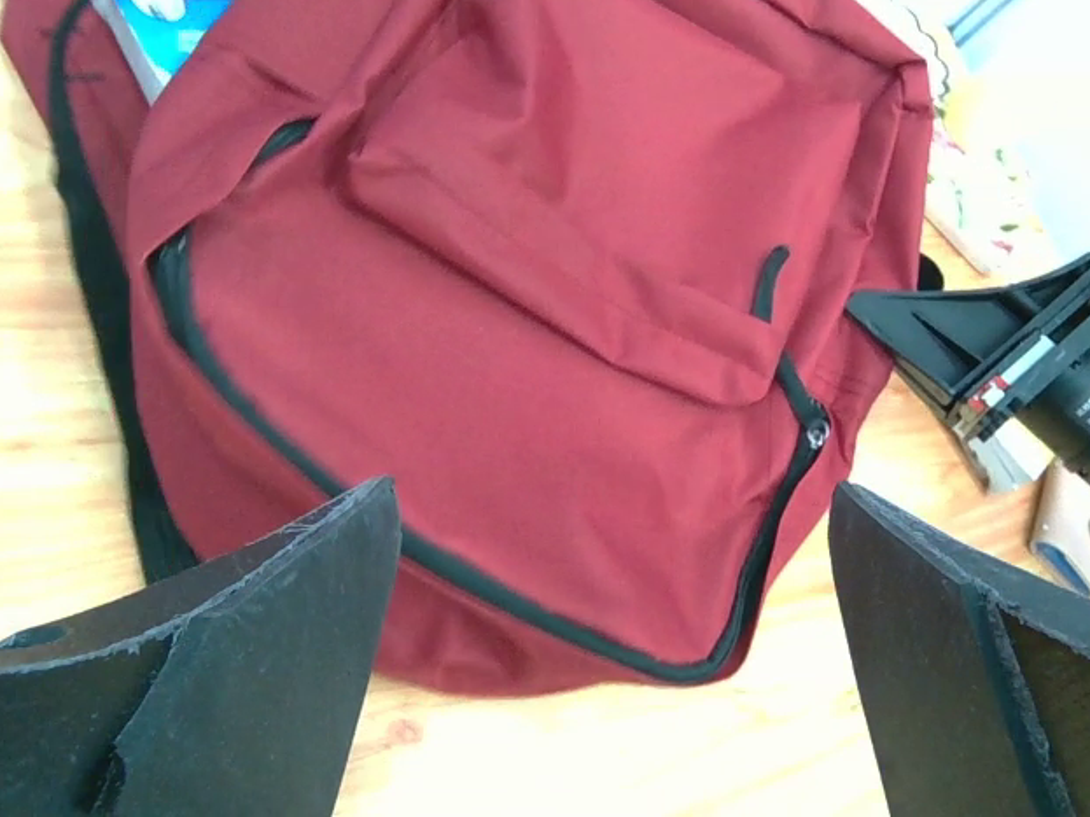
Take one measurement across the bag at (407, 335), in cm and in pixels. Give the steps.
Real size ≈ 36.0 cm
Edge pixels: (98, 335), (863, 335)
Size in pixels = 863 - 98 = 765 px
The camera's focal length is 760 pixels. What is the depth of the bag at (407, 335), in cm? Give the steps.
Distance = focal length × real size / size in pixels = 760 × 36.0 / 765 = 35.8 cm
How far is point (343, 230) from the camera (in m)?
0.30
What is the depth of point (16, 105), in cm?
32.0
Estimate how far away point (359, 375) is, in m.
0.29
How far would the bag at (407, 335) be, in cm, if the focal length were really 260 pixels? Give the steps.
Distance = focal length × real size / size in pixels = 260 × 36.0 / 765 = 12.2 cm
